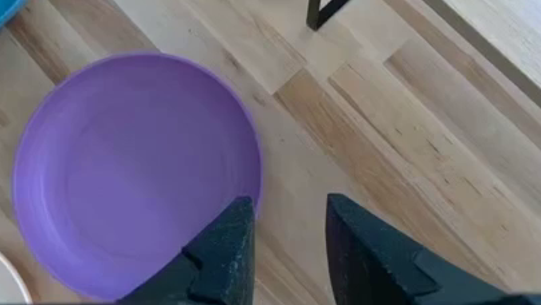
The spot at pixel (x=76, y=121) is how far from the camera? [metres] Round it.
0.35

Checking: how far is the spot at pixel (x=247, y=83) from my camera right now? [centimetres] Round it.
37

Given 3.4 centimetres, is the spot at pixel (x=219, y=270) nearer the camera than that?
no

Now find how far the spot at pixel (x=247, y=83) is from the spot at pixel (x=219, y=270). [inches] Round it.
12

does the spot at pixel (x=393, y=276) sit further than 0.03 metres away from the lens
yes

